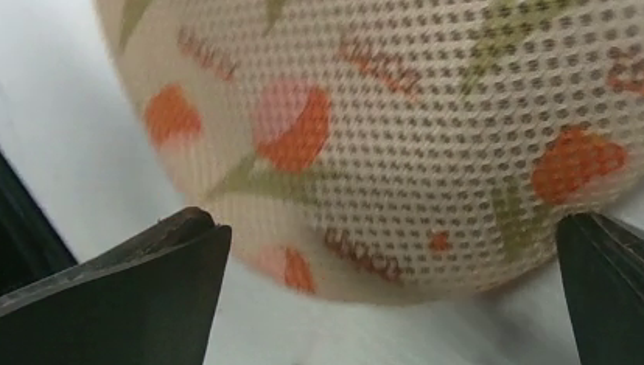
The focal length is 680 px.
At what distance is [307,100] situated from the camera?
15.8cm

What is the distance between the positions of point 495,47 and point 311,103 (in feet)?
0.158

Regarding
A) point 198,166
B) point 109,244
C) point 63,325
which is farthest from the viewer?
point 109,244

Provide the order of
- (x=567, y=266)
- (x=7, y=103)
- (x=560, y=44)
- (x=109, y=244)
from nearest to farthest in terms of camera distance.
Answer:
(x=560, y=44) → (x=567, y=266) → (x=109, y=244) → (x=7, y=103)

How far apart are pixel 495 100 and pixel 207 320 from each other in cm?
7.4

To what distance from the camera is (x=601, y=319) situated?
121mm

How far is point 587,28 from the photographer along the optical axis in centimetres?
11.5

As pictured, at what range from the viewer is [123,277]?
0.347ft

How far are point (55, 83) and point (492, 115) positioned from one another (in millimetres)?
270

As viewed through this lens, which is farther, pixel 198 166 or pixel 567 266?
pixel 198 166

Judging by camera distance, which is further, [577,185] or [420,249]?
[420,249]

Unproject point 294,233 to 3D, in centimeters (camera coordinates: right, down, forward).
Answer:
(-0.6, 1.3, 17.4)

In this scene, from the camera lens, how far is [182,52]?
183mm

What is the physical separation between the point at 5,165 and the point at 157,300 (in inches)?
12.40

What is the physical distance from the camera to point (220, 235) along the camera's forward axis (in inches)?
6.01

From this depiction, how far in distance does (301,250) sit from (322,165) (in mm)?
26

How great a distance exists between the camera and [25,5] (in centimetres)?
36.4

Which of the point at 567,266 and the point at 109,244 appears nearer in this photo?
the point at 567,266

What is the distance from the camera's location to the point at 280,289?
8.91 inches

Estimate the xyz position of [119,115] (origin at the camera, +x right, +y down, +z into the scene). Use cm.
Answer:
(-8.5, -2.9, 29.9)

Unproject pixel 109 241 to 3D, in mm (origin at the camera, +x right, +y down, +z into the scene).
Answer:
(-91, 25, 310)

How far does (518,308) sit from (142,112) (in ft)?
0.391

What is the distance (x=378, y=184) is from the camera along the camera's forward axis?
152mm
